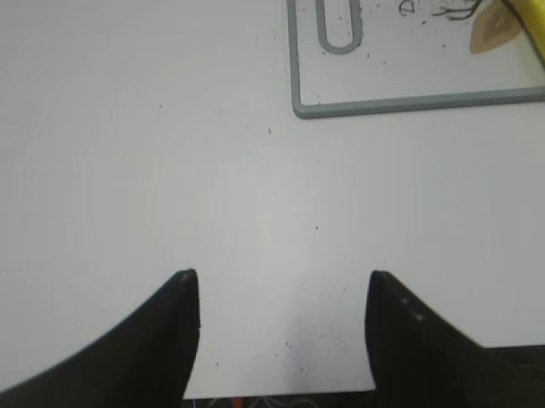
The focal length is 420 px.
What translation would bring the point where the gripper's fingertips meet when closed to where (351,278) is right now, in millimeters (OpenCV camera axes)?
(58, 36, 208)

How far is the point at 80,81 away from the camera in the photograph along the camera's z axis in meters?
0.404

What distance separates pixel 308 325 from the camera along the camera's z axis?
32.1 centimetres

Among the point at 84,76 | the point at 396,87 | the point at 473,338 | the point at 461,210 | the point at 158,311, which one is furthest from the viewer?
the point at 84,76

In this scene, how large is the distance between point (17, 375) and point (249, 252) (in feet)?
0.674

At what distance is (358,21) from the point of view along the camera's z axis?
38.6 cm

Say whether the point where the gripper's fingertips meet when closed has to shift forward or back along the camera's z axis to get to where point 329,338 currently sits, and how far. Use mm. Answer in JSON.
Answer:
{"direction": "forward", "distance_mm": 197}

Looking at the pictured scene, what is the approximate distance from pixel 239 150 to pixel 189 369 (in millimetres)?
272

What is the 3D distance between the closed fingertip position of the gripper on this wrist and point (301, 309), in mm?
214

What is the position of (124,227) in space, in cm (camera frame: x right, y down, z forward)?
(-12.8, 3.0, 35.8)

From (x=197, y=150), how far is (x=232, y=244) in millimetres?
91

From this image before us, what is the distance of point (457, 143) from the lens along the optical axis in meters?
0.352

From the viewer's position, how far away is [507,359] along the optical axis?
0.992 ft

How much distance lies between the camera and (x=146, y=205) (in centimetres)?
36.2

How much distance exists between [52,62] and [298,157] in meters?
0.262

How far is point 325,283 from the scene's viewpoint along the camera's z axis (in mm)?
329

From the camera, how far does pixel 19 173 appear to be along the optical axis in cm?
38.2

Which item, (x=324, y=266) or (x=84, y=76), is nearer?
(x=324, y=266)

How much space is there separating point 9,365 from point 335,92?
1.142ft

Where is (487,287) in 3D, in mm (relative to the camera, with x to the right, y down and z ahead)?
(160, 72, 317)

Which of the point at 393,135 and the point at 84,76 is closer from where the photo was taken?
the point at 393,135

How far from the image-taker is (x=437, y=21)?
37.7 cm

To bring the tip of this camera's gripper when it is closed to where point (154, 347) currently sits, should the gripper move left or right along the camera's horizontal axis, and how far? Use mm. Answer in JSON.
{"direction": "left", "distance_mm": 26}

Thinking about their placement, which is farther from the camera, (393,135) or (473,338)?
(393,135)

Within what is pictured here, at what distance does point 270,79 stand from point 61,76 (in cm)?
20.3

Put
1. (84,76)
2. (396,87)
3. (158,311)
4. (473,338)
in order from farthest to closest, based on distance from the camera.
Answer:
(84,76)
(396,87)
(473,338)
(158,311)

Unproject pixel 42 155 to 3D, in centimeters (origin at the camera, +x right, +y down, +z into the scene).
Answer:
(-21.3, -3.3, 38.5)
